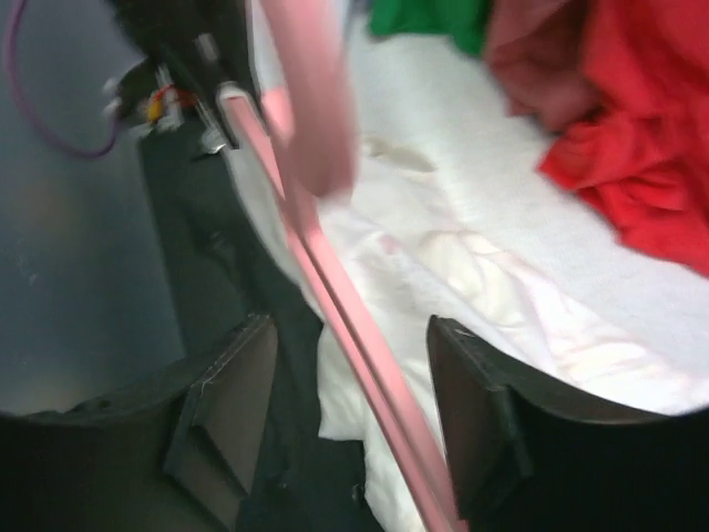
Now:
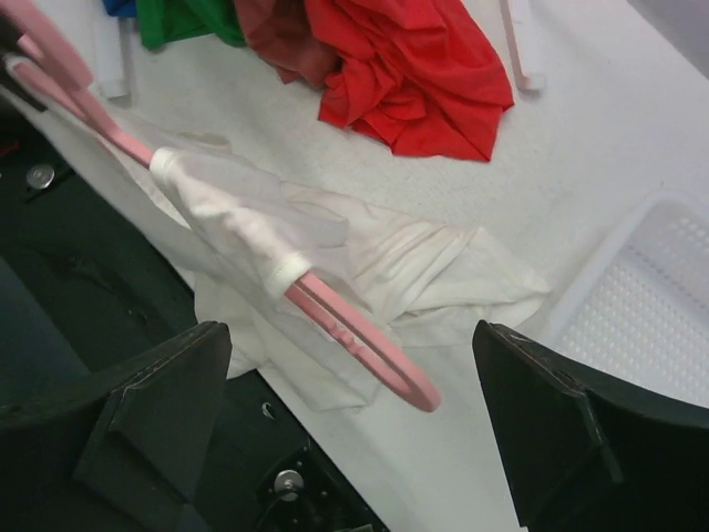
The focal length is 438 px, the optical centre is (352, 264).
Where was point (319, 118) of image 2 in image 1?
[538, 168]
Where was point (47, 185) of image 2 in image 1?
[217, 150]
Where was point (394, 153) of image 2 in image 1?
[621, 242]
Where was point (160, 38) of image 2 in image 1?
[387, 27]
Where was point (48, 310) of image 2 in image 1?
[171, 280]
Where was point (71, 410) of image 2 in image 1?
on the gripper
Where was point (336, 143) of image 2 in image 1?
[548, 205]
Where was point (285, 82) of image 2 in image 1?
[511, 114]
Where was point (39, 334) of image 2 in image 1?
[154, 301]
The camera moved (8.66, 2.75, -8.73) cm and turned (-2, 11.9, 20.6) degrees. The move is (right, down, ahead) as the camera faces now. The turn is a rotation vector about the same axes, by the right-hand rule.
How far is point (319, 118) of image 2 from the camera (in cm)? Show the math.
Match in image 1: (538, 168)
Lens distortion: small
With the camera's turn undone = (538, 168) rotated by (2, -11.9, -20.6) degrees = (396, 117)
Parallax in x = 396 - 319 = 77 px
Pixels from centre = 396 - 352 = 44 px
Depth = (focal length × move right - pixels from centre × move ahead) / parallax = (438 × 8.66 - 44 × (-8.73)) / 77 = (3793.08 - (-384.12)) / 77 = 4177.2 / 77 = 54.2 cm
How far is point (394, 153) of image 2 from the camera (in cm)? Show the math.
Match in image 1: (621, 242)
Lens distortion: small
With the camera's turn undone = (621, 242) rotated by (2, -11.9, -20.6) degrees = (487, 160)
Parallax in x = 487 - 394 = 93 px
Pixels from centre = 487 - 352 = 135 px
Depth = (focal length × move right - pixels from centre × move ahead) / parallax = (438 × 8.66 - 135 × (-8.73)) / 93 = (3793.08 - (-1178.55)) / 93 = 4971.63 / 93 = 53.5 cm
